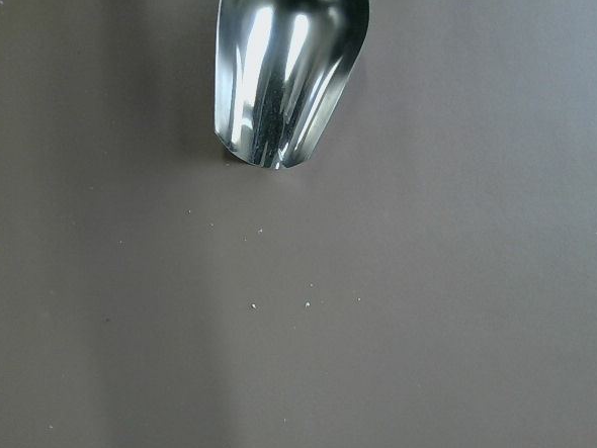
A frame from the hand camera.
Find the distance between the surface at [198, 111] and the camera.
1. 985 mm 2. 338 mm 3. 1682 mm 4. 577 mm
2
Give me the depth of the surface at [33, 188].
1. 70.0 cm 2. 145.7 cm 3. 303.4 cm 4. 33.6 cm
4
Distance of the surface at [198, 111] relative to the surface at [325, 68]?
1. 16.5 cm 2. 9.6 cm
2
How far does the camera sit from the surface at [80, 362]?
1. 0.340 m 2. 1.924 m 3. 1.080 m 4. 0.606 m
1
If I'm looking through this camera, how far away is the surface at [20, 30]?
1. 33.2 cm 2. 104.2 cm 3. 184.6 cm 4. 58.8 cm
1
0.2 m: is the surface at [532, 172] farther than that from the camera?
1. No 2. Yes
2
